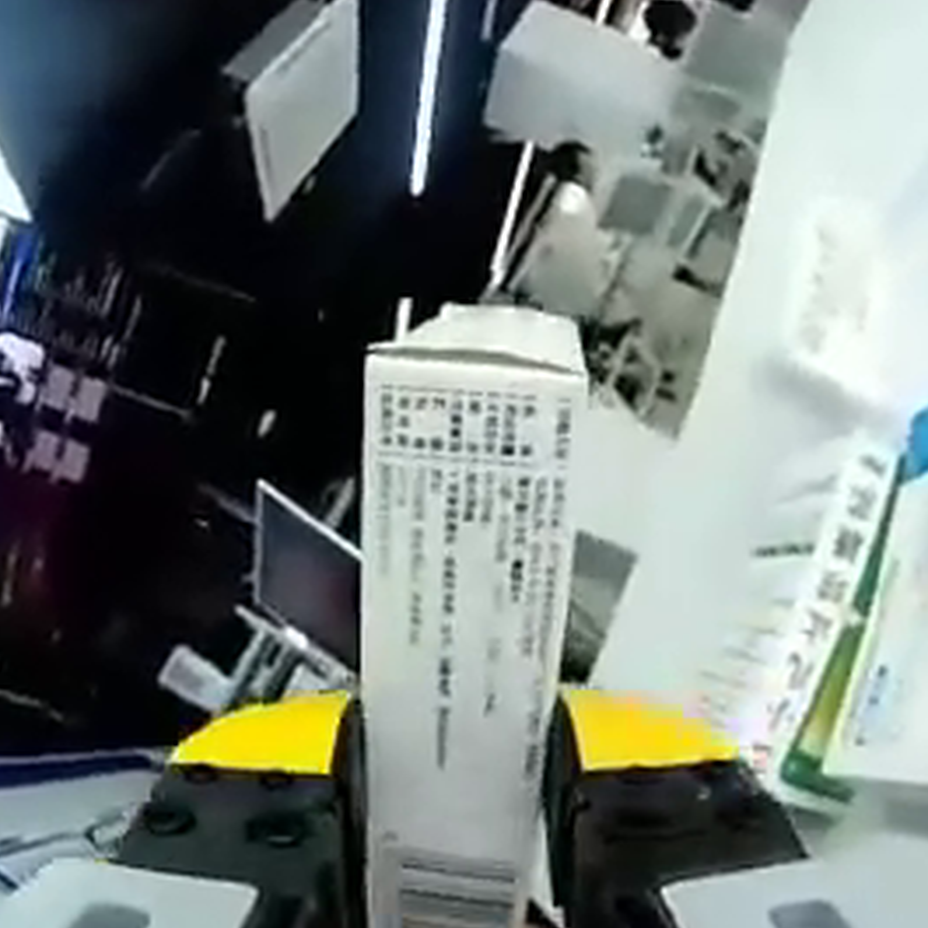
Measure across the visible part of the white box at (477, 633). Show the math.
Actual size ≈ 2.8 cm
Edges: (361, 623), (563, 642)
Size in pixels = √((563 − 361)² + (642 − 623)²) = 203 px
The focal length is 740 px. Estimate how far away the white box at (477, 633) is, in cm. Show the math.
Distance from the camera = focal length × actual size / size in pixels = 740 × 2.8 / 203 = 10.2 cm
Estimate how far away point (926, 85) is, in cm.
43.5
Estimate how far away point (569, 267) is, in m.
4.591
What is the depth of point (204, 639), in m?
4.144
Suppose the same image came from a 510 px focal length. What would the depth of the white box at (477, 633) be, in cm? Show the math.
Distance from the camera = focal length × actual size / size in pixels = 510 × 2.8 / 203 = 7.0 cm
